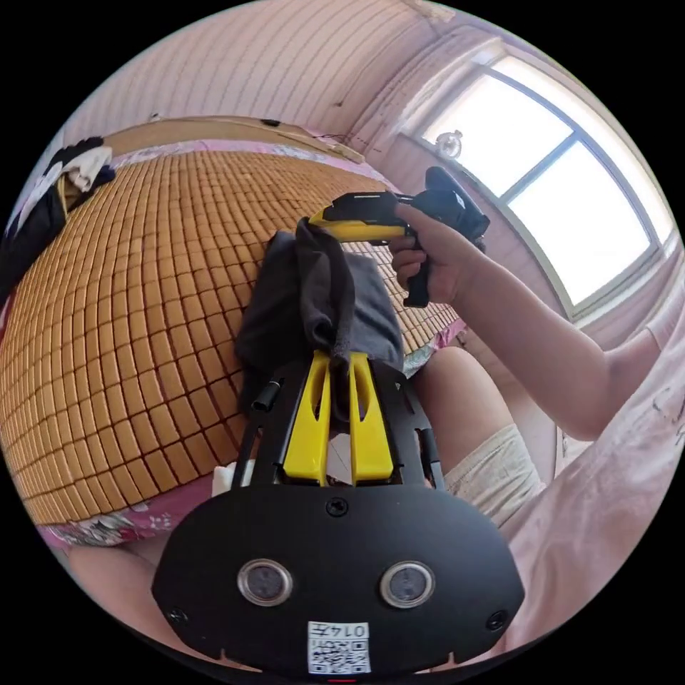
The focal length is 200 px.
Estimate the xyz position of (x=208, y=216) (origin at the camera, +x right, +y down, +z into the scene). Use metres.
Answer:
(-0.227, -0.224, 0.246)

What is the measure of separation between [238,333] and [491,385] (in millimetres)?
400

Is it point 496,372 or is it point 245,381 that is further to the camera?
point 496,372

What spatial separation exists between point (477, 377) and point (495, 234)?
1350mm

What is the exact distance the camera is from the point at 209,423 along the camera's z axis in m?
0.156

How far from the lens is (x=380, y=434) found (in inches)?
2.88

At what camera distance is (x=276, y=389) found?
91 mm

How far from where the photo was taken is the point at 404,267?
206 mm

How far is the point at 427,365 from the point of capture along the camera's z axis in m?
0.393

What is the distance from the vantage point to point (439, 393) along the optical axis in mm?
328

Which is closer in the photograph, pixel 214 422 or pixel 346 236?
pixel 214 422

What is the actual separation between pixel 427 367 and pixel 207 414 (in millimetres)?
376

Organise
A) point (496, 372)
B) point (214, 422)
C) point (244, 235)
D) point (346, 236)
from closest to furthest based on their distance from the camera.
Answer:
point (214, 422) → point (346, 236) → point (244, 235) → point (496, 372)

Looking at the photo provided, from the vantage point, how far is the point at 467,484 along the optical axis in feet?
0.632

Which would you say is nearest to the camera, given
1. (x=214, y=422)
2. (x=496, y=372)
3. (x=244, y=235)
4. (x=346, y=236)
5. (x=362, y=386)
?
(x=362, y=386)

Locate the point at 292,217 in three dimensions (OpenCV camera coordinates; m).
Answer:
(-0.102, -0.262, 0.338)

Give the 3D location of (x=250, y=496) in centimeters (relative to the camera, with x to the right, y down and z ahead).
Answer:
(-2.8, 4.3, 4.6)

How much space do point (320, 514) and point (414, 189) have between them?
5.773 ft

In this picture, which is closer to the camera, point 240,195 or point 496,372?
point 240,195

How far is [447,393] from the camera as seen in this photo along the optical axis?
1.036 ft

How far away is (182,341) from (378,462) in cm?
21.4

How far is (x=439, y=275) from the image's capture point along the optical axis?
19.1 cm

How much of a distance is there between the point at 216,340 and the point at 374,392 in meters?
0.181
